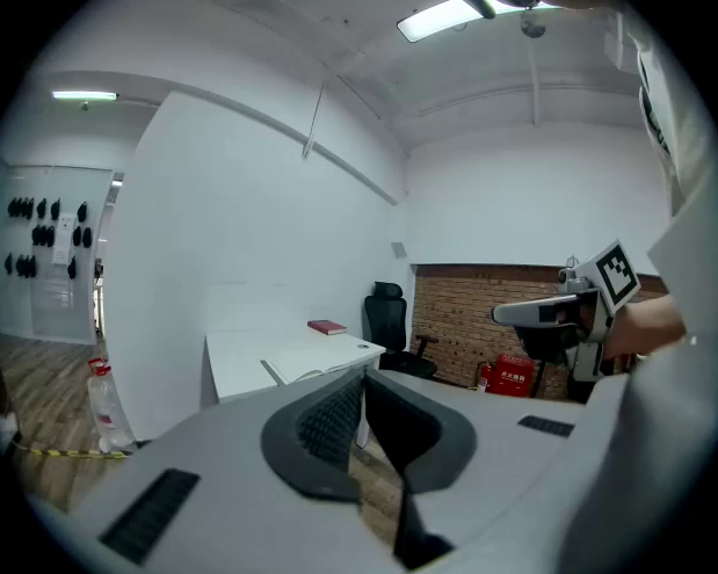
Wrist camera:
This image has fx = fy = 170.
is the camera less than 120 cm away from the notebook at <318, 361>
Yes
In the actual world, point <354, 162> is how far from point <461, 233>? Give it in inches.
roughly 52 in
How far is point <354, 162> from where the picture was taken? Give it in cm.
Its depth is about 140 cm.
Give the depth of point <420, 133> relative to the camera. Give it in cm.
I'd say 181 cm.
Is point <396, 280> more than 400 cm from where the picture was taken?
No
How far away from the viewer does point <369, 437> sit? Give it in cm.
Depth: 104 cm.
